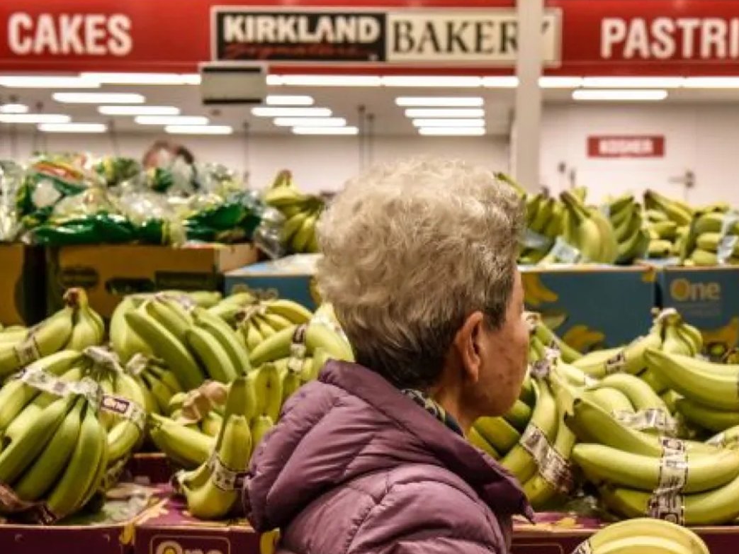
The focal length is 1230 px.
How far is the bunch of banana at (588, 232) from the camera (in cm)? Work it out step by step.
Edge pixels: (575, 193), (585, 263)
Real size ≈ 24.6 cm
Size in pixels = sqrt((585 - 575)^2 + (263 - 193)^2) = 71 px
Depth = focal length * real size / size in pixels = 1230 * 24.6 / 71 = 426.2 cm
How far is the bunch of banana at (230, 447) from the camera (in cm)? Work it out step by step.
Edge pixels: (278, 369), (192, 516)
Real size ≈ 28.3 cm
Size in pixels = sqrt((278 - 192)^2 + (516 - 369)^2) = 170 px
Depth = focal length * real size / size in pixels = 1230 * 28.3 / 170 = 204.8 cm
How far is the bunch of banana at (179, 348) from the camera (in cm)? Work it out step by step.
Edge pixels: (147, 295), (228, 384)
Real size ≈ 26.0 cm
Size in pixels = sqrt((228 - 147)^2 + (384 - 295)^2) = 120 px
Depth = focal length * real size / size in pixels = 1230 * 26.0 / 120 = 266.5 cm
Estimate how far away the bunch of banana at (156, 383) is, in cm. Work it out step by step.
Edge pixels: (137, 353), (172, 410)
Real size ≈ 14.4 cm
Size in pixels = sqrt((172 - 137)^2 + (410 - 353)^2) = 67 px
Depth = focal length * real size / size in pixels = 1230 * 14.4 / 67 = 264.4 cm
